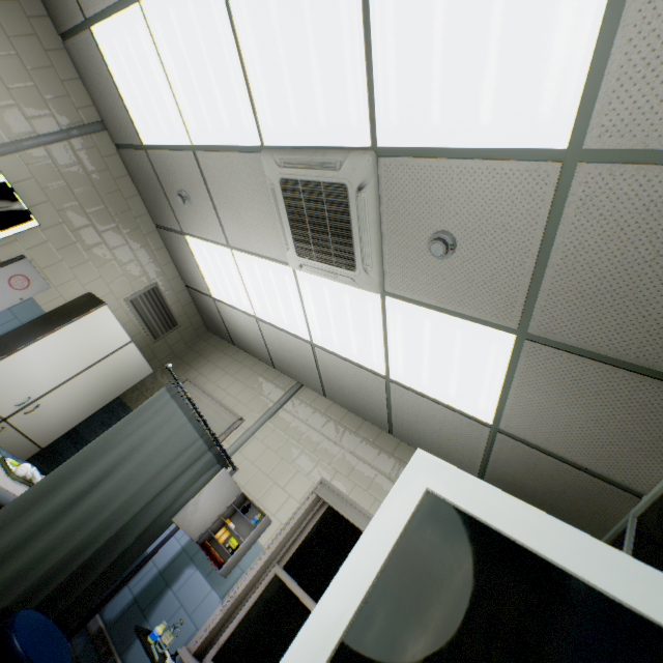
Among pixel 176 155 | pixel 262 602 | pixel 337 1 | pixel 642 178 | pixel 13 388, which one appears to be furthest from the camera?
pixel 13 388

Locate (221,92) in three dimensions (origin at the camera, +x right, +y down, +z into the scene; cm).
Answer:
(-82, -177, 245)

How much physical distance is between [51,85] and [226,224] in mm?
2370

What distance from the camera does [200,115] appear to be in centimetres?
274

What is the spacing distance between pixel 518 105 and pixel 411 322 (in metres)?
1.48

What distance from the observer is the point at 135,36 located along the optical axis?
8.84 ft

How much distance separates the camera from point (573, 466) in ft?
7.82

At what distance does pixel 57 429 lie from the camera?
13.3ft

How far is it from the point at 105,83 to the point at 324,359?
12.0 ft

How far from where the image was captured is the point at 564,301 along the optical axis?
5.78 ft

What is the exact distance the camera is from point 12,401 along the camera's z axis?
143 inches

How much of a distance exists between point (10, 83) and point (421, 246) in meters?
4.36

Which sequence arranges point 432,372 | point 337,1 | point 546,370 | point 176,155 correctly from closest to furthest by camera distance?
1. point 337,1
2. point 546,370
3. point 432,372
4. point 176,155

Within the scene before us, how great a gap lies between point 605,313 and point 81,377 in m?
5.10

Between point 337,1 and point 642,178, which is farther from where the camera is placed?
point 337,1

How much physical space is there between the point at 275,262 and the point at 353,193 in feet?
4.61

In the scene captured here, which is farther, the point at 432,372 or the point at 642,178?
the point at 432,372

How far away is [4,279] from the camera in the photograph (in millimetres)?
3555

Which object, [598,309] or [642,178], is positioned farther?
[598,309]

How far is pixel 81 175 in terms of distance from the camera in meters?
3.92

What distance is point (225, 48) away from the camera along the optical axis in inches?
86.7

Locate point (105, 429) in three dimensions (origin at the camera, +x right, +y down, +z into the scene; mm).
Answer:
(-3131, 1354, 4586)

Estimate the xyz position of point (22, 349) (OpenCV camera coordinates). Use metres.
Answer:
(-3.30, 0.19, 3.54)
